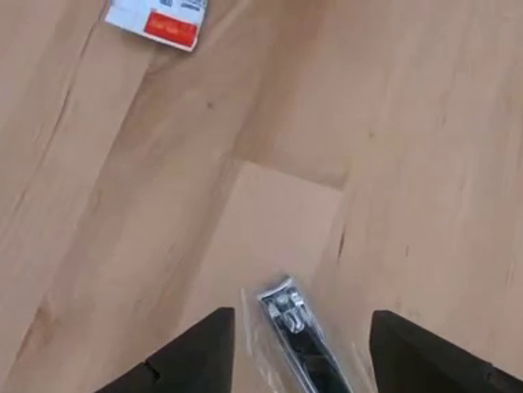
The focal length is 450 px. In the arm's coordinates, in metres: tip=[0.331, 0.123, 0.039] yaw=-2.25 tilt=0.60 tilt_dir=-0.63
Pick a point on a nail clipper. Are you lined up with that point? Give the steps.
Nail clipper: pixel (315, 370)
Going straight down, the gripper lands at: (306, 334)
Gap right in the picture ≈ 0.003 m
Gap up in the picture ≈ -0.012 m
Picture right, in the arm's axes = (cos(yaw), sin(yaw)) = (cos(-2.25), sin(-2.25)) = (-0.628, -0.778)
Picture up, in the arm's axes = (-sin(yaw), cos(yaw)) = (0.778, -0.628)
Move = gap right × picture right + gap up × picture up = 0.003 × (-0.628, -0.778) + (-0.012) × (0.778, -0.628) = (-0.011, 0.005) m
Target = tip + move = (0.331, 0.123) + (-0.011, 0.005) = (0.320, 0.128) m
Length of the move = √((-0.011)² + 0.005²) = 0.012 m
Lined up (within 0.02 m)? 0.012 < 0.02, so yes
